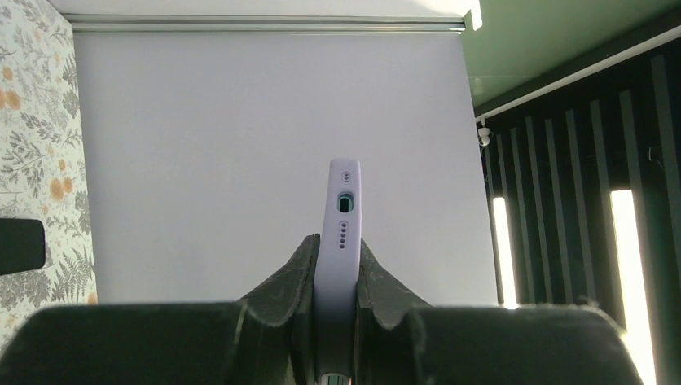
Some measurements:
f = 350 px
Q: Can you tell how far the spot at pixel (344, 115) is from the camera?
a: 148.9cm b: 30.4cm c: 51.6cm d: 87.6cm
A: d
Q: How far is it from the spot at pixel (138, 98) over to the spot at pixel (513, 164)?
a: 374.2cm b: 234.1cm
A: b
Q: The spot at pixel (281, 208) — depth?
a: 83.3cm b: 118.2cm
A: a
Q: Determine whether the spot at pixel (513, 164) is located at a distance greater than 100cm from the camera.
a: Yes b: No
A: a
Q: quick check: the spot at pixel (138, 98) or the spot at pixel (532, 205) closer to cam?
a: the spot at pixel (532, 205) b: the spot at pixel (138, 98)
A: b
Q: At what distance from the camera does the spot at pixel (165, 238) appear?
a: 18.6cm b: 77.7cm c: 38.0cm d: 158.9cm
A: b
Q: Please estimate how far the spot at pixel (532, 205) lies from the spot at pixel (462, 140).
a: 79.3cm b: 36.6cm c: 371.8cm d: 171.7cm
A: d
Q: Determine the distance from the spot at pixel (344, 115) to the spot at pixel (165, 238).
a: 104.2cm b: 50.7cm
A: b
